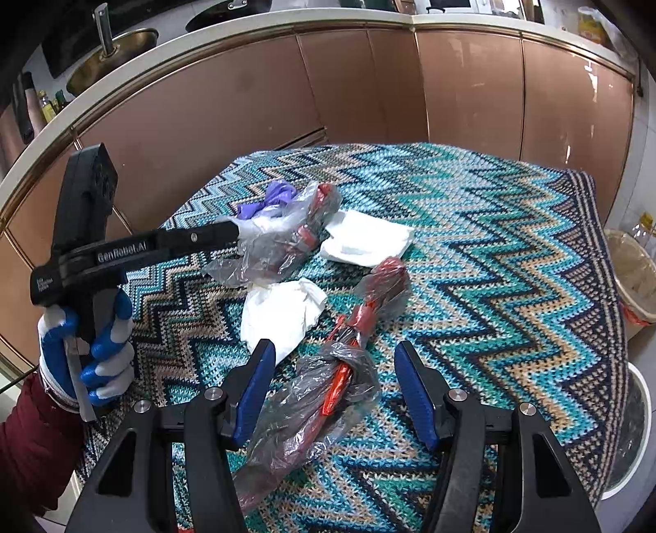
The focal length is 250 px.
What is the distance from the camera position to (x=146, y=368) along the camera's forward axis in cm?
17.0

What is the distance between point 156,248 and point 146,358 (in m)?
0.125

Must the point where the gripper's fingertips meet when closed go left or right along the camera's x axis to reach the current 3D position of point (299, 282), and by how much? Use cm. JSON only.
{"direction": "left", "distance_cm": 2.5}

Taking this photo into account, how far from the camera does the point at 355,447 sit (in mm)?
111

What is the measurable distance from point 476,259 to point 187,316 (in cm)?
24.5

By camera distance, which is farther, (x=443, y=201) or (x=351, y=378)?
(x=443, y=201)

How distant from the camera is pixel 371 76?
24.52 inches

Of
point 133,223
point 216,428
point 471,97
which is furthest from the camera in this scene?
point 471,97

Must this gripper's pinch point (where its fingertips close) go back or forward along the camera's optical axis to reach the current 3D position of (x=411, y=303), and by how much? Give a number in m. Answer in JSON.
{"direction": "forward", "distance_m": 0.030}

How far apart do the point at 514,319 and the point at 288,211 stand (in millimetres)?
199

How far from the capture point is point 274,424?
0.102 metres

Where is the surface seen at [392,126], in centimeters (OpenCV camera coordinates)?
(21.9, -57.1, 80.6)

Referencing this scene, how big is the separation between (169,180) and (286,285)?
1.473ft

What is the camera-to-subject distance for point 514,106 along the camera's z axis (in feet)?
1.901

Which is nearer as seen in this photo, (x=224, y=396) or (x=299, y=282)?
(x=224, y=396)

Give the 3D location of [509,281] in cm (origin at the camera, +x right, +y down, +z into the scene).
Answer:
(12.4, 0.1, 14.8)

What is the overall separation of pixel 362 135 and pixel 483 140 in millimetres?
531

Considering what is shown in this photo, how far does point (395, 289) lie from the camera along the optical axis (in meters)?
0.136

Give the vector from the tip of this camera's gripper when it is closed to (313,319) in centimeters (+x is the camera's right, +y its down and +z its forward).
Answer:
(-1.5, -1.1, 3.3)

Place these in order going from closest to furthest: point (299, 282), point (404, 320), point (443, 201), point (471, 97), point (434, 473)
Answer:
point (434, 473)
point (404, 320)
point (299, 282)
point (443, 201)
point (471, 97)

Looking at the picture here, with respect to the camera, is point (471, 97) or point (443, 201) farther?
point (471, 97)

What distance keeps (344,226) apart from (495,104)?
3.157 feet

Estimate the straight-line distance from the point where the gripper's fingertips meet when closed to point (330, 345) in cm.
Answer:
0.4

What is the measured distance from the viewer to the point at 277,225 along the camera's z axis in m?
0.207

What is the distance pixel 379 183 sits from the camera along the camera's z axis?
0.262m

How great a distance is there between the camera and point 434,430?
65 millimetres

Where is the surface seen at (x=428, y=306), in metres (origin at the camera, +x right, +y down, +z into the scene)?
(0.061, 0.017, 0.155)
